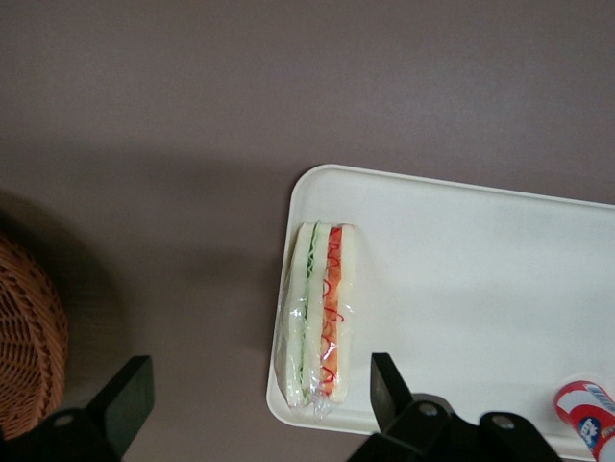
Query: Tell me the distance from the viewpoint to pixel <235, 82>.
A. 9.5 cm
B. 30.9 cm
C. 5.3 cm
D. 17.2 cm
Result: B
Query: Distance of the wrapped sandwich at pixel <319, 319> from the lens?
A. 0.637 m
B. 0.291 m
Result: B
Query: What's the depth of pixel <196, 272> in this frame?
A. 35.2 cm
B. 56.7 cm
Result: A
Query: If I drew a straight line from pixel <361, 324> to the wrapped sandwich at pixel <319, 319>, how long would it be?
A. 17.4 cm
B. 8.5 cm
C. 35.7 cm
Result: B
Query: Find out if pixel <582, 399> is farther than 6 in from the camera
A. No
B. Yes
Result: B
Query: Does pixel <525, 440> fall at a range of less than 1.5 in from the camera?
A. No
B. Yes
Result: A
